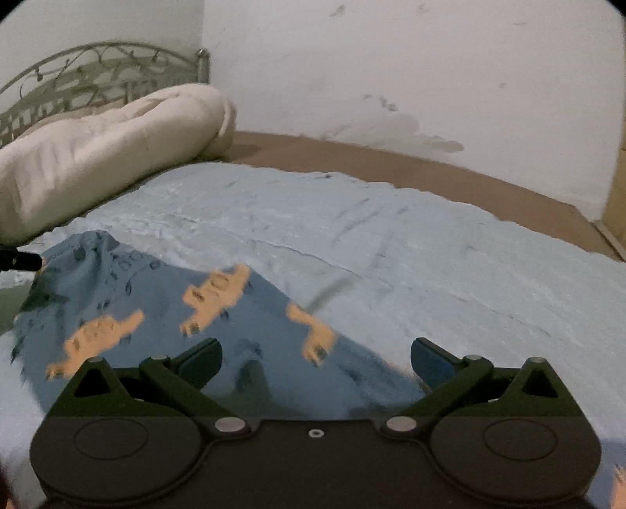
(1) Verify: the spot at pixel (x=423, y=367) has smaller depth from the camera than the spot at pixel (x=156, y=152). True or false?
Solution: true
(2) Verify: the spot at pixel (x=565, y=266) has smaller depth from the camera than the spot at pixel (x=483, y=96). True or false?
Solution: true
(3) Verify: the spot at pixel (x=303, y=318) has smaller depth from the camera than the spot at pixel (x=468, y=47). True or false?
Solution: true
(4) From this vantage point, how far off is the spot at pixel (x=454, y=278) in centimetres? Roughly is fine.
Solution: 29 cm
